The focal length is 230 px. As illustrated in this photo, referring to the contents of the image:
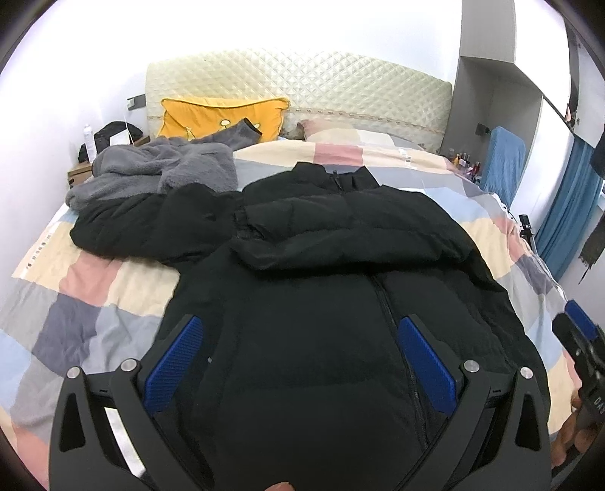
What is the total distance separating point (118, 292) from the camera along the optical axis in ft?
1.001

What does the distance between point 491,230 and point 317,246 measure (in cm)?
62.8

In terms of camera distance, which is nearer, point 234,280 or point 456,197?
point 234,280

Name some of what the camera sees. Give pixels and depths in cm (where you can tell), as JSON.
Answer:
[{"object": "grey fleece", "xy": [159, 166], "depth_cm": 54.5}, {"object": "headboard", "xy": [303, 83], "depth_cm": 96.0}, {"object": "bed", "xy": [95, 287]}]

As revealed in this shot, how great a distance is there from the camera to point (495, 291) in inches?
12.63

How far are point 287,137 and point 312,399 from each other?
3.941 ft

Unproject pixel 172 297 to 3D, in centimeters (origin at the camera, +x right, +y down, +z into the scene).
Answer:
(-19.0, 7.1, 30.4)

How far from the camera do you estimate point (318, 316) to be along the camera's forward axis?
0.855 ft

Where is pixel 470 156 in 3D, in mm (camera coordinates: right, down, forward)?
(1208, -659, 1233)

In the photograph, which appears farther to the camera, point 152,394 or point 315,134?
point 315,134

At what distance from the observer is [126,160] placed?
1.798 ft

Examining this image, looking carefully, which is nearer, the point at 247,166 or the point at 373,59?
the point at 247,166

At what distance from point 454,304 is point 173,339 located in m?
0.347

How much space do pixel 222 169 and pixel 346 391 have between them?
1.878 ft

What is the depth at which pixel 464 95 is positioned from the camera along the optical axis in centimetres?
94.8

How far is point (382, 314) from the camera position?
0.260 meters

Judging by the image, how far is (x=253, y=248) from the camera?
1.070ft

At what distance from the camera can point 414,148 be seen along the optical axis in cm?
95.3
